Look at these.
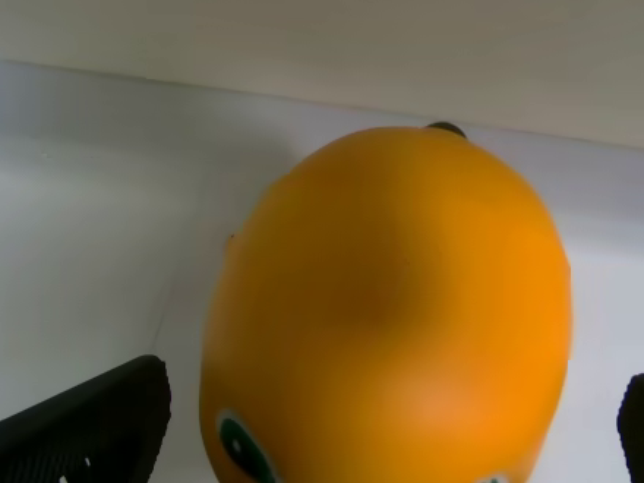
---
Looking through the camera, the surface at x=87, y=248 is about 8.6 inches away.
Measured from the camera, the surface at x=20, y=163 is 9.4 inches away.
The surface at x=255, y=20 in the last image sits 8.6 inches from the camera.
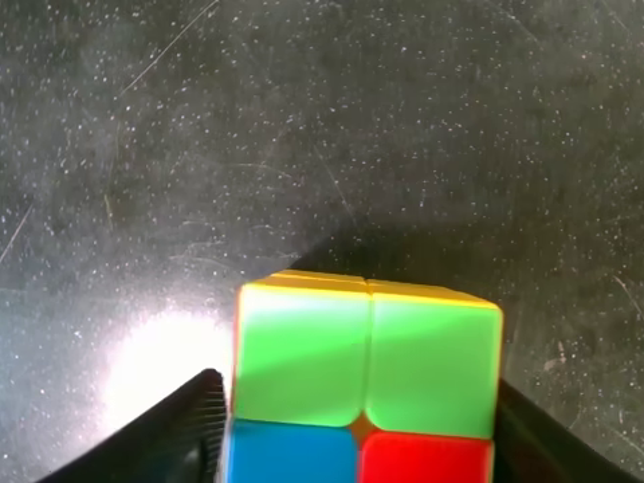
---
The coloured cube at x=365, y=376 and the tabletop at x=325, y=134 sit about 2.8 inches from each other.
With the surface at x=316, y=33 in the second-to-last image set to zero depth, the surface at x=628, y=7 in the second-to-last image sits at -1.7 inches.
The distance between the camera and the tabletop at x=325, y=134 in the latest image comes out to 5.0 inches.
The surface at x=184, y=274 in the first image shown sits 8.2 inches from the camera.
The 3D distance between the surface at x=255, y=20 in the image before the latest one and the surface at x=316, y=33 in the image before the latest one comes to 1.1 inches.
